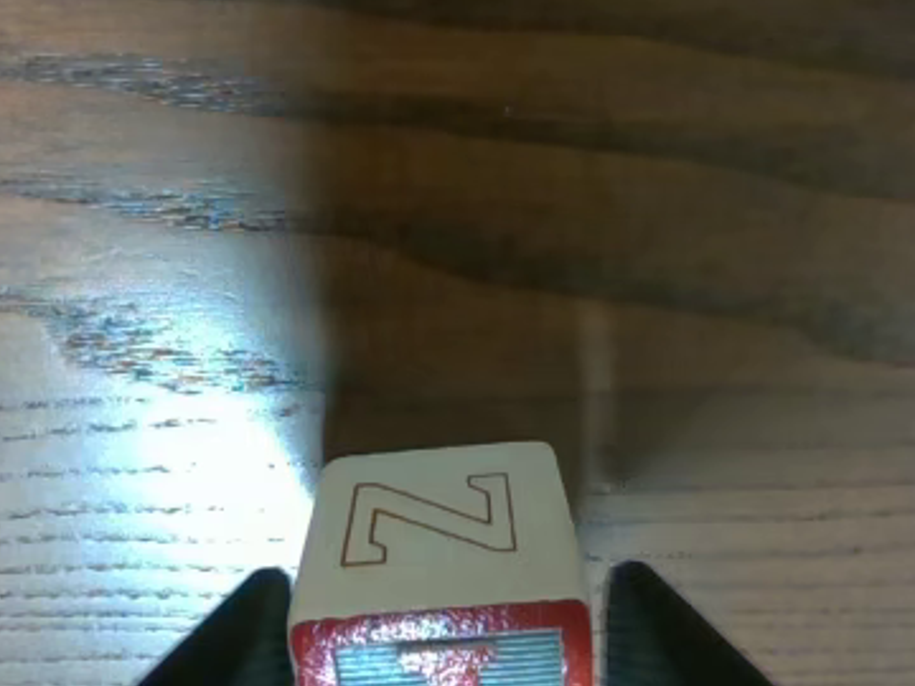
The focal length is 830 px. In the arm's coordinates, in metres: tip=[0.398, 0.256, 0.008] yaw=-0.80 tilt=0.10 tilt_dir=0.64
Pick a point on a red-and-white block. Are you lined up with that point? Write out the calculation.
Red-and-white block: at (438, 613)
Going straight down, the gripper lands at: (438, 629)
Gap right in the image ≈ 0.000 m
Gap up in the image ≈ 0.013 m
Image right, in the arm's axes = (cos(yaw), sin(yaw)) = (cos(-0.80), sin(-0.80)) = (0.697, -0.717)
Image up, in the arm's axes = (-sin(yaw), cos(yaw)) = (0.717, 0.697)
Move = gap right * image right + gap up * image up = 0.000 * (0.697, -0.717) + 0.013 * (0.717, 0.697) = (0.009, 0.009) m
Goal = tip + move = (0.398, 0.256) + (0.009, 0.009) = (0.407, 0.265) m
Distance to move = sqrt(0.009^2 + 0.009^2) = 0.013 m
Lined up (within 0.02 m)? 0.013 < 0.02, so yes
